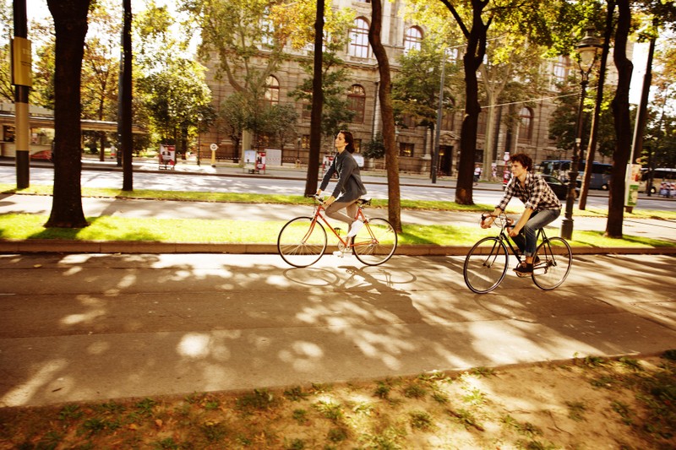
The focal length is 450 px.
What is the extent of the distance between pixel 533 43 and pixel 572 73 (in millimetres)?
36492

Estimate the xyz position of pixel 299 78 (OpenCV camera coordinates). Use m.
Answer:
(-4.07, -15.56, 47.19)

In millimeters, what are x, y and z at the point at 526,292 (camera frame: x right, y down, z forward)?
(2767, 995, 6562)

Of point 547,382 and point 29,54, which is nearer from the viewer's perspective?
point 547,382

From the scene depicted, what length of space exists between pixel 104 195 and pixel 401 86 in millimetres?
33332

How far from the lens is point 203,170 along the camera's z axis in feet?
93.6

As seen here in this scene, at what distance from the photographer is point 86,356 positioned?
3596mm

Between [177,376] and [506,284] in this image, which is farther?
[506,284]

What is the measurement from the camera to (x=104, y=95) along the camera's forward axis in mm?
34469

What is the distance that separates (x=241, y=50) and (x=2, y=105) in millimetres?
16458

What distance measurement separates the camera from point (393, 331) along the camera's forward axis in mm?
4629

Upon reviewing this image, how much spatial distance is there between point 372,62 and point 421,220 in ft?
131

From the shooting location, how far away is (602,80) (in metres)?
15.0

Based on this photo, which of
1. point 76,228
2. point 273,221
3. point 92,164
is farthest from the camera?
point 92,164

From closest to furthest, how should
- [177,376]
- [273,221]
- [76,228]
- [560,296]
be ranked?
[177,376] → [560,296] → [76,228] → [273,221]

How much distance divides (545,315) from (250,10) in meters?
27.5

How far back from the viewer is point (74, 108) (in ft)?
26.0

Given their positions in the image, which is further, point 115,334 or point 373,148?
point 373,148

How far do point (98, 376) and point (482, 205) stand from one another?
1613cm

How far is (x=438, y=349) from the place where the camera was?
4.23m

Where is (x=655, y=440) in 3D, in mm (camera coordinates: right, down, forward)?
(2150, 1460, 3021)

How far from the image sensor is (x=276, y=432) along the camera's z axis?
2738 mm

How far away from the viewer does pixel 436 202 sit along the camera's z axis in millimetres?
17578
